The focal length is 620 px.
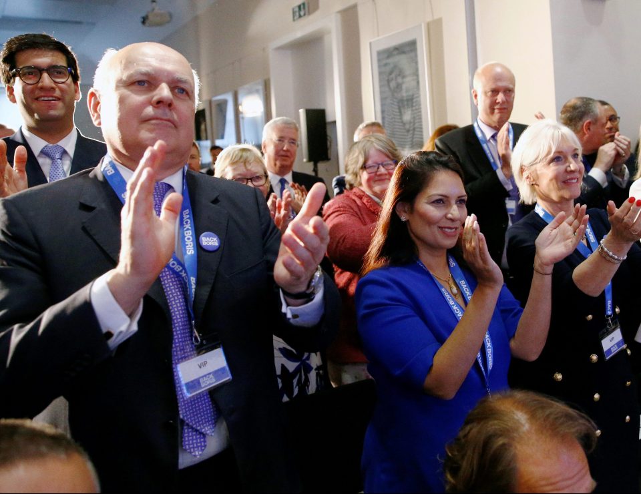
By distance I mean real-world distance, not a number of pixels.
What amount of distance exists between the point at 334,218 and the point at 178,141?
1348 millimetres

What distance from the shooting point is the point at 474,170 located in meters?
3.16

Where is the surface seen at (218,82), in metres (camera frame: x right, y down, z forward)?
(-1.41, -2.28, 8.59)

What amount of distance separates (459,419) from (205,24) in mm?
6988

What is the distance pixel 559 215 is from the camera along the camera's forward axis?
6.35 ft

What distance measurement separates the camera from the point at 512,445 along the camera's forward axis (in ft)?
3.42

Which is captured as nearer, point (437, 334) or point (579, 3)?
point (437, 334)

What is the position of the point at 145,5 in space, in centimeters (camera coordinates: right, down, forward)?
(-183, -254, 650)

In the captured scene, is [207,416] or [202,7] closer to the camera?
[207,416]

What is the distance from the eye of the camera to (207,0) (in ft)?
24.0

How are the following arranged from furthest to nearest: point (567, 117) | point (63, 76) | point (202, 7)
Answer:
point (202, 7) → point (567, 117) → point (63, 76)

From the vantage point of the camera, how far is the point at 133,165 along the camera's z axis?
1.34 meters

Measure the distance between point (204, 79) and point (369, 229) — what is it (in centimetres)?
698

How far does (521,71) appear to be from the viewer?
4.65 meters

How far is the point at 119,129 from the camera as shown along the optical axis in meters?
1.30

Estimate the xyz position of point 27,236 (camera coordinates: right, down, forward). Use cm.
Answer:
(-56, -2, 119)

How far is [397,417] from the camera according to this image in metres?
1.61

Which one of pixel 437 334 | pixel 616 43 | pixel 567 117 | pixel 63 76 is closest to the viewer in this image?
pixel 437 334

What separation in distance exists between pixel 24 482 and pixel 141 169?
20.5 inches

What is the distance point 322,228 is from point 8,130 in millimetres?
1954

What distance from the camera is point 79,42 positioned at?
9.85ft

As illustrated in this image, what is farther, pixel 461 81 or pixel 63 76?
pixel 461 81

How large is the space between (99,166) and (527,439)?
1025 millimetres
